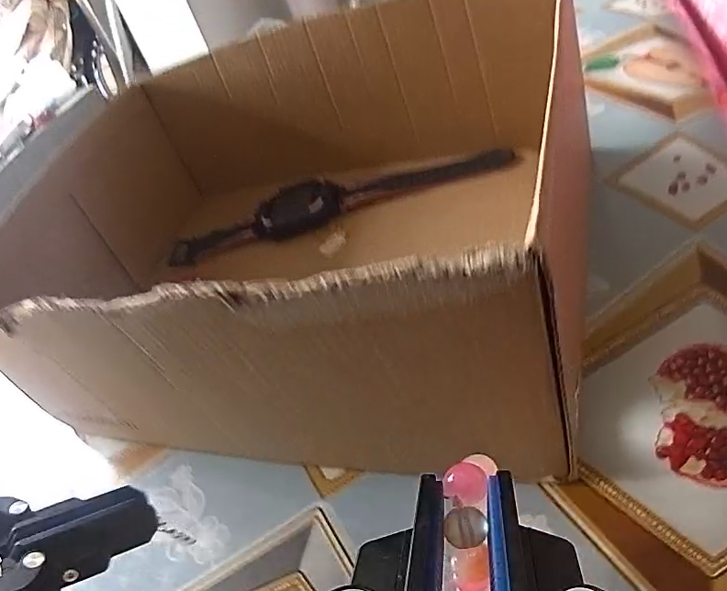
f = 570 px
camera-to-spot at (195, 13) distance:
68.3 inches
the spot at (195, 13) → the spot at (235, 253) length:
69.0 inches
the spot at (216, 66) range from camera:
13.8 inches
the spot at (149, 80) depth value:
14.6 inches
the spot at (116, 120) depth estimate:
14.0 inches
